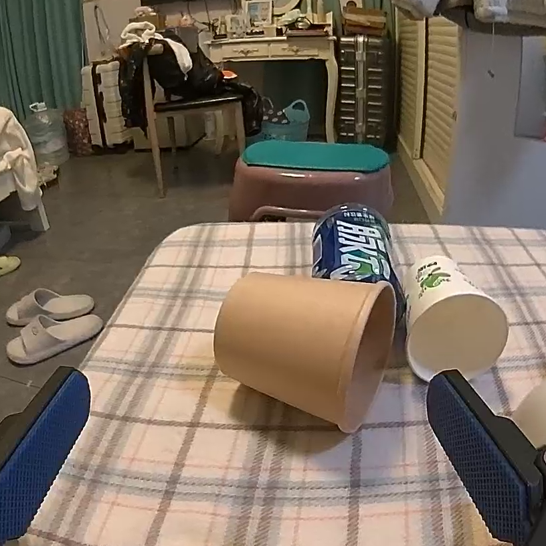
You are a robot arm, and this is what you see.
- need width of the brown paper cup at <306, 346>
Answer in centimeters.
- Roughly 7.4 centimeters.
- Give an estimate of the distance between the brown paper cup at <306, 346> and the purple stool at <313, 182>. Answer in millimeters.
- Roughly 600 millimeters.
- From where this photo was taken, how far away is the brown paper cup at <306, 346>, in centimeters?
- Roughly 20.5 centimeters.
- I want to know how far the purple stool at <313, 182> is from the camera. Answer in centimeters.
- Roughly 77.0 centimeters.
